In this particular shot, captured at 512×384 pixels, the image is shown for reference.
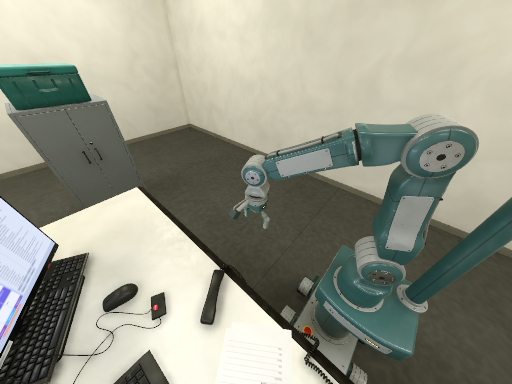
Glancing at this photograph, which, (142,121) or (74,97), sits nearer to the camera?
(74,97)

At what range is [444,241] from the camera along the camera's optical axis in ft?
6.034

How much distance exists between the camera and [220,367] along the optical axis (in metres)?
0.555

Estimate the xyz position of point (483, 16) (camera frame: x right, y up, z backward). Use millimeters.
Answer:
(1560, 1204, -1241)

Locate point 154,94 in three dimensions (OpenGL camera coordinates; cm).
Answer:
(-200.6, 192.7, -357.7)

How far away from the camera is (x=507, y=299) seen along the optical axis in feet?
4.636

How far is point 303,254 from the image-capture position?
170.1 centimetres

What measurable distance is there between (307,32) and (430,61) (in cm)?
118.8

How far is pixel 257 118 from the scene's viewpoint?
9.670ft

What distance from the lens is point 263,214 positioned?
1.856 ft

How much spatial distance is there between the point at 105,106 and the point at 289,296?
226.6 cm

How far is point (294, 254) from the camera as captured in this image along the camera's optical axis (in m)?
1.700

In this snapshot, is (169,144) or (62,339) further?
(169,144)

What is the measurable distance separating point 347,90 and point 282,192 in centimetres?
136.0

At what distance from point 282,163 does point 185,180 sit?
245.7cm

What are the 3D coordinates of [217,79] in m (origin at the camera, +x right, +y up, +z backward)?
(-0.667, 1.948, -3.135)

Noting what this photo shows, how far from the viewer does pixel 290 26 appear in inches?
80.10

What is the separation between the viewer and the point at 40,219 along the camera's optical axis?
2003 millimetres

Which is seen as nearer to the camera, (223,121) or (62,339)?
(62,339)

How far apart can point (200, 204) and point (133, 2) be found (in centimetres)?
342.4

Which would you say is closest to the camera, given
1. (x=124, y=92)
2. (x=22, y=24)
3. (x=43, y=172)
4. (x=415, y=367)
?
(x=415, y=367)

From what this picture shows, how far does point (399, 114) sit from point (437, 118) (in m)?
1.914

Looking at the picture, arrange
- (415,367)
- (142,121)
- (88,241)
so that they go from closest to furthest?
(88,241)
(415,367)
(142,121)
